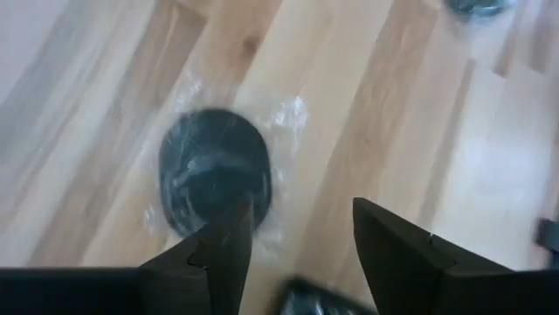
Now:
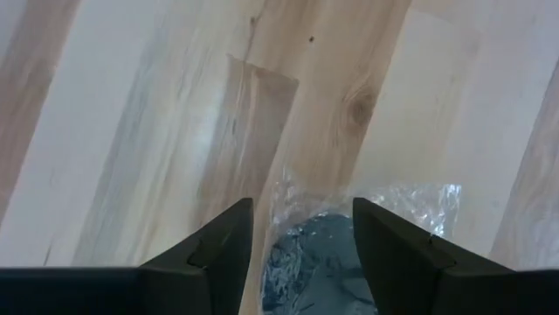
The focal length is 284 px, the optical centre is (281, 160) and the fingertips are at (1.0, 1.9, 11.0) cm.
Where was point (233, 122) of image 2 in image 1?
[155, 37]
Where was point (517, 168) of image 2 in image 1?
[350, 102]
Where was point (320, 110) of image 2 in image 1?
[222, 40]
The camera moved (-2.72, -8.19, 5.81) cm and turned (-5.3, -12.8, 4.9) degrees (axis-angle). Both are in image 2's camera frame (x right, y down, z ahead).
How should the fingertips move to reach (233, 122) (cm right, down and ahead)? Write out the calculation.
In image 1: (155, 37)
Lens distortion: small
Corrected for the turn = (155, 37) rotated by (5.3, 12.8, -4.9) degrees = (211, 23)
Parallax in y = 23 - 122 = -99 px
Pixels from centre = 23 - 160 = -137 px
Depth = (focal length · move down - pixels from centre · move ahead) / parallax = (284 · (-8.19) - (-137) · 5.81) / (-99) = (-2325.96 - (-795.97)) / (-99) = -1529.99 / (-99) = 15.5 cm
Right of the camera = (x - centre x) · depth / focal length = (233 - 281) · 15.5 / 284 = -2.6 cm
Down from the camera = (y - centre y) · depth / focal length = (122 - 160) · 15.5 / 284 = -2.1 cm
Offset = (right, down, depth) - fingertips = (-2.6, -2.1, 15.5) - (1.0, 1.9, 11.0) = (-3.6, -4.0, 4.5) cm
If I closed now, would that point be between the fingertips? no
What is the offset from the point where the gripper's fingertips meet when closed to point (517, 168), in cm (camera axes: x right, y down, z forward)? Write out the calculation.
In image 1: (350, 102)
Lens distortion: small
Corrected for the turn = (350, 102) rotated by (5.3, 12.8, -4.9) degrees = (418, 58)
Parallax in y = 58 - 168 = -110 px
Pixels from centre = 58 - 160 = -102 px
Depth = (focal length · move down - pixels from centre · move ahead) / parallax = (284 · (-8.19) - (-102) · 5.81) / (-110) = (-2325.96 - (-592.62)) / (-110) = -1733.34 / (-110) = 15.8 cm
Right of the camera ≈ 13.4 cm
Down from the camera ≈ 0.5 cm
Offset = (right, down, depth) - fingertips = (13.4, 0.5, 15.8) - (1.0, 1.9, 11.0) = (12.4, -1.4, 4.8) cm
If I closed now, would that point be between the fingertips? no
